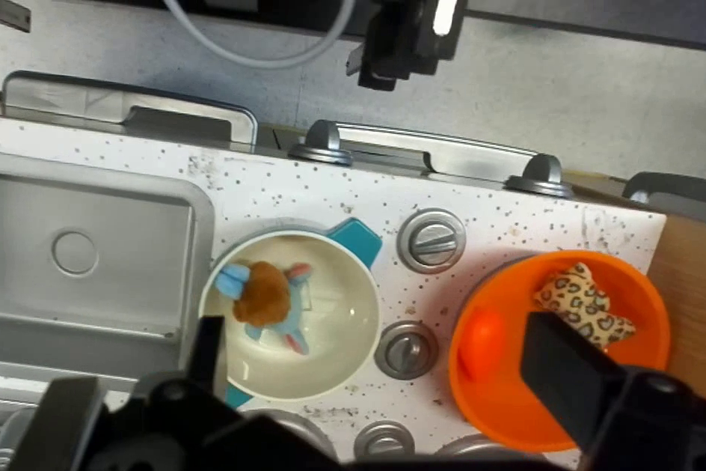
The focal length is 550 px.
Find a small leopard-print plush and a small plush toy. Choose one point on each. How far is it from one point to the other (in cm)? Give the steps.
Small leopard-print plush: at (569, 296), depth ≈ 41.0 cm
Small plush toy: at (263, 287), depth ≈ 37.7 cm
Difference across the image ≈ 22.8 cm
Depth difference = 41.0 - 37.7 = 3.3 cm
Total distance = √(difference across the image² + depth difference²) = √(22.8² + 3.3²) = 23.0 cm
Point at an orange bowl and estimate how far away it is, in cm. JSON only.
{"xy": [499, 405], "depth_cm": 44.2}
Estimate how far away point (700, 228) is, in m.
0.406
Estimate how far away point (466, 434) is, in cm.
49.2
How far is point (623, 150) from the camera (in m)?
1.001
